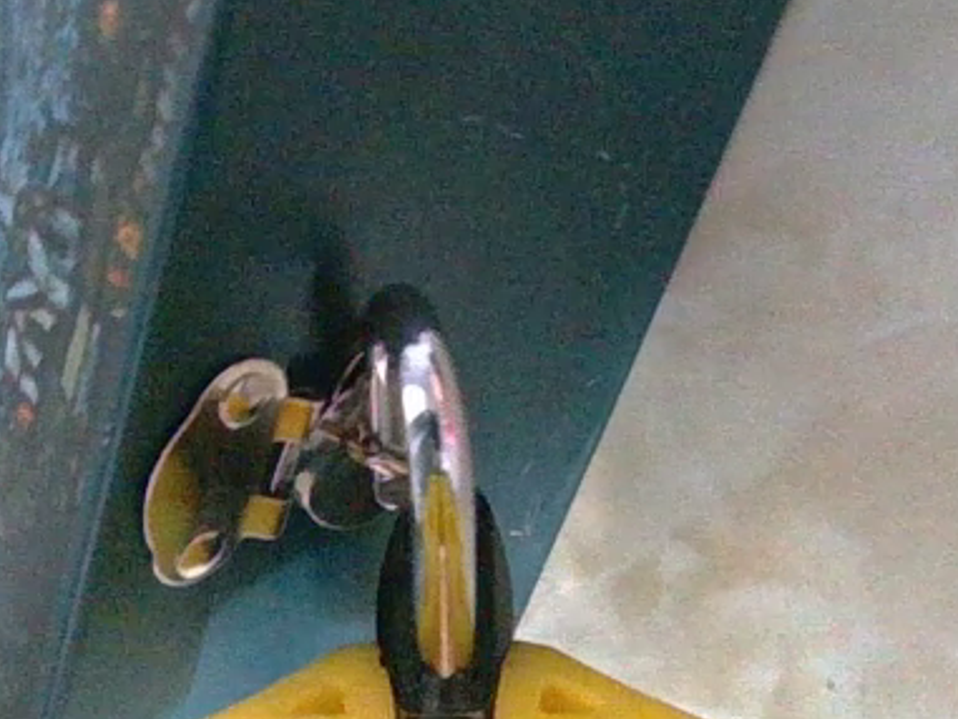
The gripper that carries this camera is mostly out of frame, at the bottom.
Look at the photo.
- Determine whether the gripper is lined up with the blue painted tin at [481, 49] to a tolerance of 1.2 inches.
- No
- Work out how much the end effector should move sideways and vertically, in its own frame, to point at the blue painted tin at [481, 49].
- 4 millimeters to the right; 57 millimeters up
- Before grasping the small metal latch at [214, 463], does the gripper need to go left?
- Yes
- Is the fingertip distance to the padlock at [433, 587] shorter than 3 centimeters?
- Yes
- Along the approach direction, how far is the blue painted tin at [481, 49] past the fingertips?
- Approximately 19 millimeters
